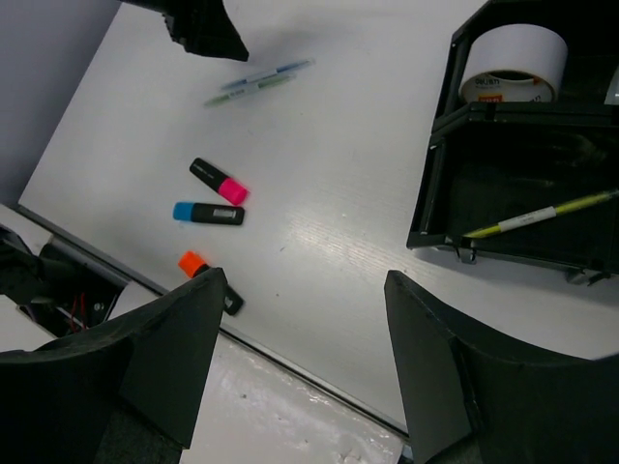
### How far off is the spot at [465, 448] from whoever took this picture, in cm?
7.3 centimetres

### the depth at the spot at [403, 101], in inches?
17.3 inches

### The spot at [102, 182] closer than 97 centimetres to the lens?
yes

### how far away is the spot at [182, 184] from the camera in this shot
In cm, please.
53.8 centimetres

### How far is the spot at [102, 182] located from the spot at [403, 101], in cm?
48.4 centimetres

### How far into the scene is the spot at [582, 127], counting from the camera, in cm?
28.9 centimetres

